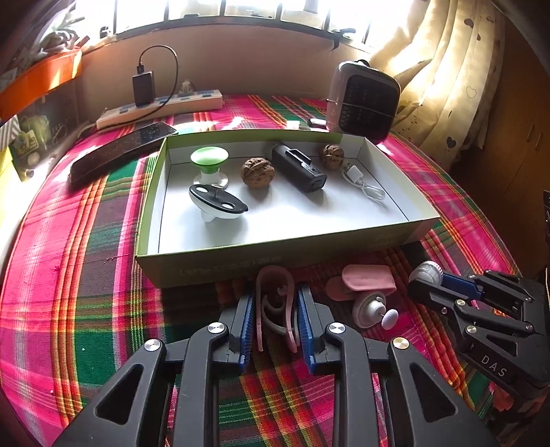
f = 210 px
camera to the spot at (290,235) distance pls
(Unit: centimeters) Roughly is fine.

16 centimeters

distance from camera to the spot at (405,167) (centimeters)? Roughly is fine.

30 centimeters

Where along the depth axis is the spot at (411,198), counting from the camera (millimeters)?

189 millimeters

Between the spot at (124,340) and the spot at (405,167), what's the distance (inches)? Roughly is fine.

16 inches

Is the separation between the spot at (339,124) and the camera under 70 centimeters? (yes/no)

Yes

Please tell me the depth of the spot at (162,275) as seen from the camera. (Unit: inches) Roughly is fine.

4 inches

